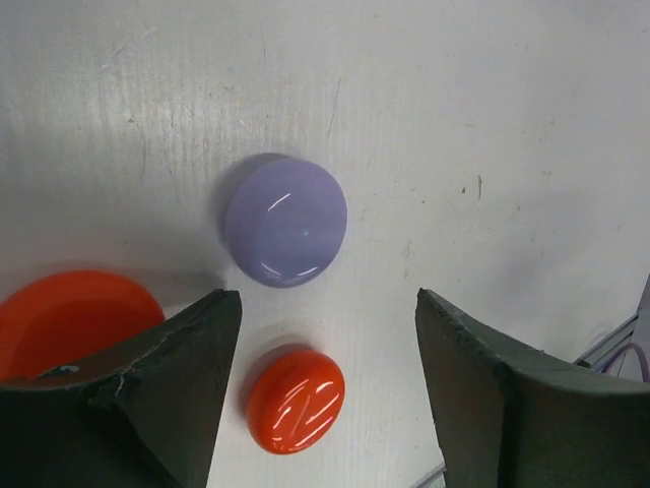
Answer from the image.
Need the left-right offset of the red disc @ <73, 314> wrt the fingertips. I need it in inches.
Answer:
Left by 2.7 inches
